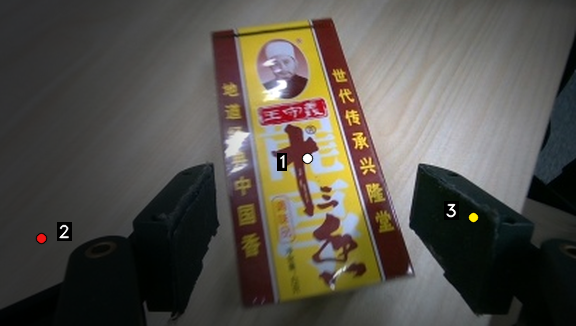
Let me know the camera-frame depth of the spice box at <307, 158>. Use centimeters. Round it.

12 centimetres

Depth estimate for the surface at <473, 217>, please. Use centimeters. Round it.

7 centimetres

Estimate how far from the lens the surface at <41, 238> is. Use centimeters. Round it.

13 centimetres

